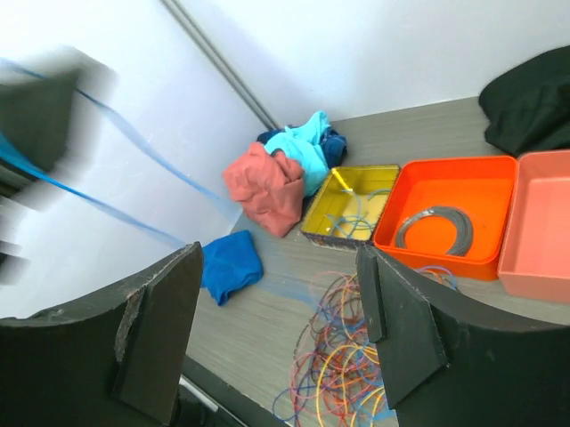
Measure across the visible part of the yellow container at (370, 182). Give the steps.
Physical size ~ 18.0 cm
Edges: (330, 246), (363, 166)
Apparent size = sqrt((363 - 330)**2 + (246 - 166)**2) = 87 px
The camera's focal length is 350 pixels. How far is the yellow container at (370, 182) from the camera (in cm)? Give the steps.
Distance from the camera = focal length * physical size / apparent size = 350 * 18.0 / 87 = 72.4 cm
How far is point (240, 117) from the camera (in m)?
1.035
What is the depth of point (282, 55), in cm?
86.0
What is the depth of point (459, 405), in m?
0.070
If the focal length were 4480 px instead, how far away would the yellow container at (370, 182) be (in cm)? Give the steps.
Distance from the camera = focal length * physical size / apparent size = 4480 * 18.0 / 87 = 926.9 cm
